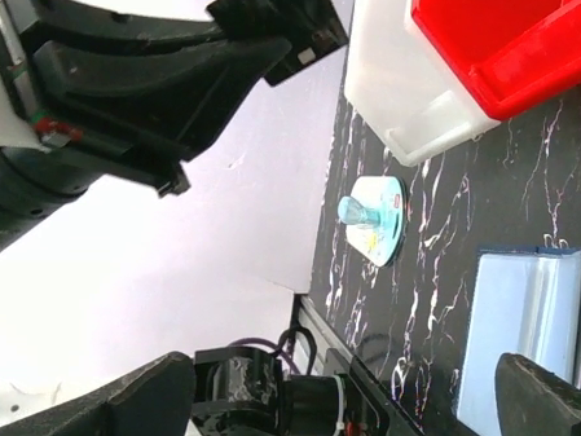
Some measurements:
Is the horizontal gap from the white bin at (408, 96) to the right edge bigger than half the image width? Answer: no
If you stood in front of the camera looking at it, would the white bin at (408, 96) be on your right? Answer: no
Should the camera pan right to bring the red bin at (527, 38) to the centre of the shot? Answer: yes
